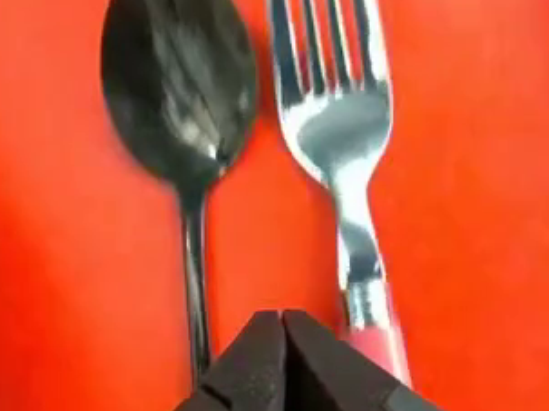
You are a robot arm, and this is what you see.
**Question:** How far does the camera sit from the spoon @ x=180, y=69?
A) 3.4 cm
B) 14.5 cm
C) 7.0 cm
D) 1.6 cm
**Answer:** B

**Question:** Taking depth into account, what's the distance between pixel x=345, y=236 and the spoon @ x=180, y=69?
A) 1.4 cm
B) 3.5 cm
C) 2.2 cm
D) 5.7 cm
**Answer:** D

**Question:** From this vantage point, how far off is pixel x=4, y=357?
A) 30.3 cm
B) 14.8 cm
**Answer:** B

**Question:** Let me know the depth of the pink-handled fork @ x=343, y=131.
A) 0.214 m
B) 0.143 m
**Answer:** B

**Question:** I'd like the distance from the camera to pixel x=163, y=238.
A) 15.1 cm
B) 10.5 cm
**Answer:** A

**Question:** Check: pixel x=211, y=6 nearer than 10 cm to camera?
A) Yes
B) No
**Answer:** B

